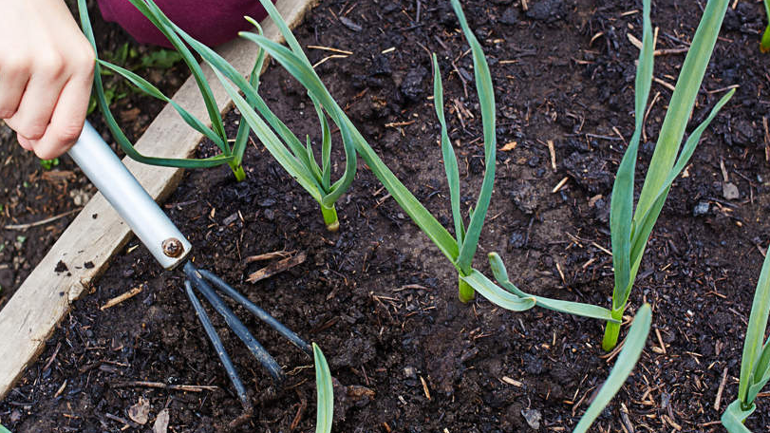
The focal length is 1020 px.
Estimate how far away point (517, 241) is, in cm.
70.6
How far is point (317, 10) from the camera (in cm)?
80.3
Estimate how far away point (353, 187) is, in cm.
73.6
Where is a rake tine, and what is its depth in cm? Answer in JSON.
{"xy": [217, 347], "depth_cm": 64.4}
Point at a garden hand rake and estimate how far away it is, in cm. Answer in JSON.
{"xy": [176, 255], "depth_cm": 61.1}
